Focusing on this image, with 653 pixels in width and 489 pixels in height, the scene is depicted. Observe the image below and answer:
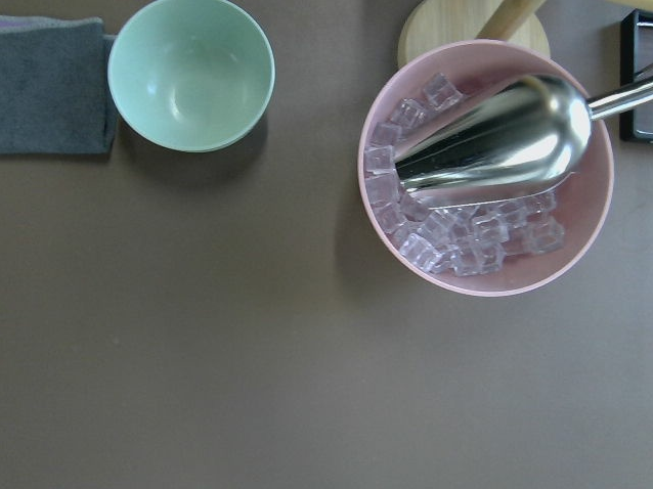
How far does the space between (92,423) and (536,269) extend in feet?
1.306

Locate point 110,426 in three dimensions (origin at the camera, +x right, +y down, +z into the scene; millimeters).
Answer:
(-190, 159, 416)

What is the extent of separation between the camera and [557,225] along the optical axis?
38.9 cm

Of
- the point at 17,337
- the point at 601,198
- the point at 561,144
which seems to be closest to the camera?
the point at 561,144

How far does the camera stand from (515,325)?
0.449m

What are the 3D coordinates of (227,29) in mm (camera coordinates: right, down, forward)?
(-87, -189, 414)

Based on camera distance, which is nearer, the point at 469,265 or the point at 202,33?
the point at 469,265

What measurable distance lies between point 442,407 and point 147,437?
26.6 centimetres

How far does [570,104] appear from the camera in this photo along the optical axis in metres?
0.339

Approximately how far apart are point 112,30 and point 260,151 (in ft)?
0.585

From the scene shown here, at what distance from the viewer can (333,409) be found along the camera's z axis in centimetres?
43.1

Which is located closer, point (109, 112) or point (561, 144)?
point (561, 144)

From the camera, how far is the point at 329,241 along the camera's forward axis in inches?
17.41

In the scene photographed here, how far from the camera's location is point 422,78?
387mm

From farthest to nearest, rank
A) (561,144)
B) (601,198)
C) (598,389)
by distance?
(598,389)
(601,198)
(561,144)

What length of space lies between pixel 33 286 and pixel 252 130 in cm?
24.1

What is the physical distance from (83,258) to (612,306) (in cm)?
49.9

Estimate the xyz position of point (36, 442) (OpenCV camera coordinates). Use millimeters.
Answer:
(-252, 172, 410)

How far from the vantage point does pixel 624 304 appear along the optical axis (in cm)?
45.9

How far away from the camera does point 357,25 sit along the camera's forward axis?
460mm

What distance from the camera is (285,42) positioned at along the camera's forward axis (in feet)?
1.487

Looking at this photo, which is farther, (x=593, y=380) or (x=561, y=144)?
(x=593, y=380)

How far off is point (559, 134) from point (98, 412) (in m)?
0.439
